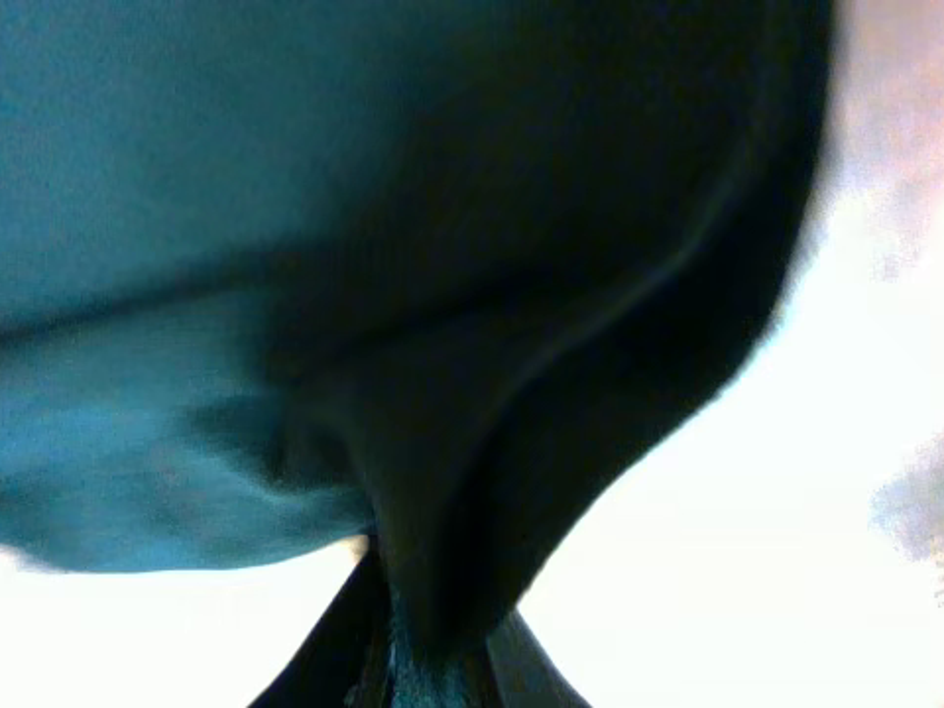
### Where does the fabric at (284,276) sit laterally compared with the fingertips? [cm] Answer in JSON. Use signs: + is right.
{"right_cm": -2.1}

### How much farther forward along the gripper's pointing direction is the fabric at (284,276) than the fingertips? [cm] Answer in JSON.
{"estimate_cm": 2.2}

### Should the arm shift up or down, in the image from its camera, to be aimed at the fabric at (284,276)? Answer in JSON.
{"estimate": "up"}

